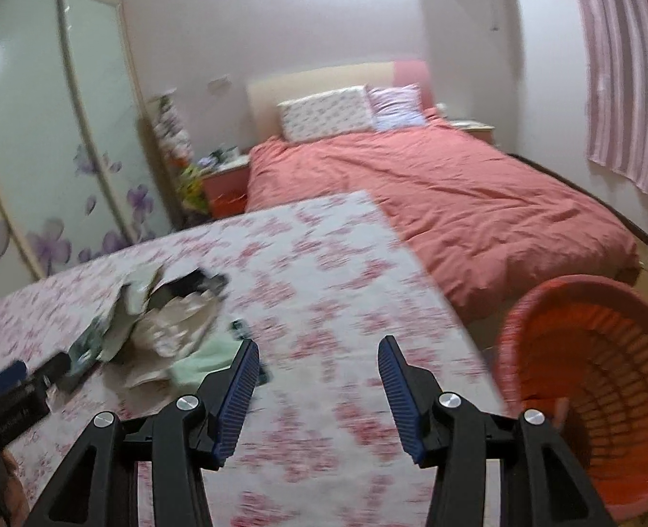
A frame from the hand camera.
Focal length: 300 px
<question>Of the surface at (94, 125) and the surface at (184, 256), which has the smaller depth?</question>
<answer>surface at (184, 256)</answer>
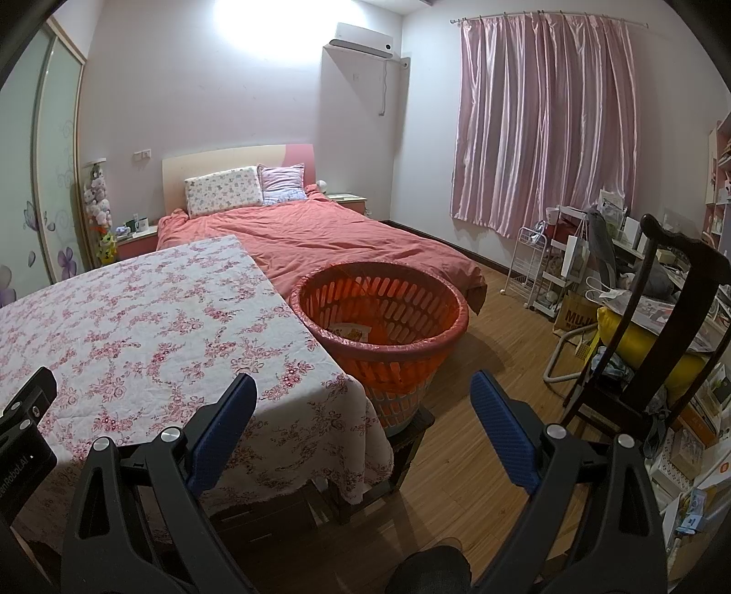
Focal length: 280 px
<question>Of the surface at (527, 182) and the surface at (492, 260), which has the smaller depth?</question>
<answer>surface at (527, 182)</answer>
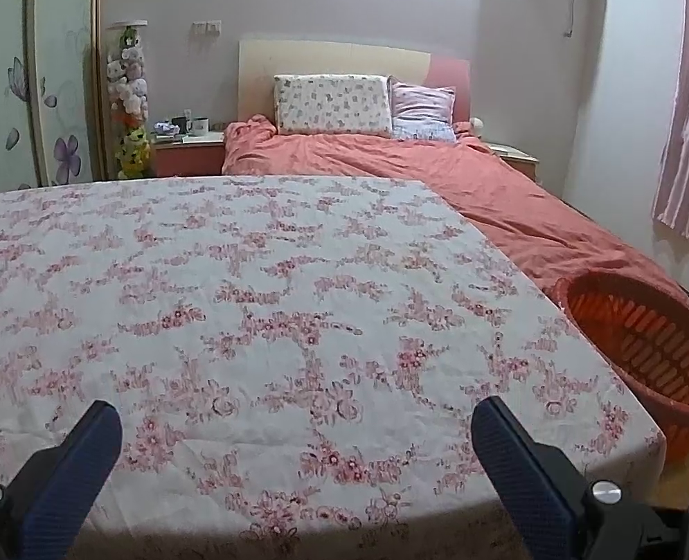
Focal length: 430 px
<question>Of the surface at (455, 401) and the surface at (525, 296), which has the smaller depth?</question>
<answer>surface at (455, 401)</answer>
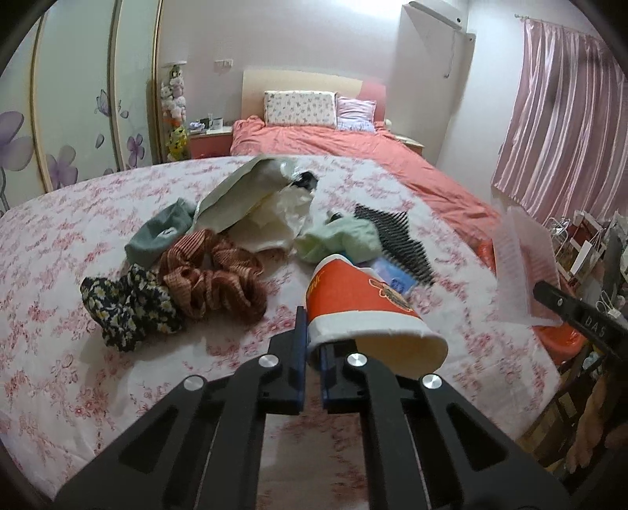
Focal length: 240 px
<question>Of the surface at (400, 309) and the surface at (312, 122), which has the smaller depth?</question>
<answer>surface at (400, 309)</answer>
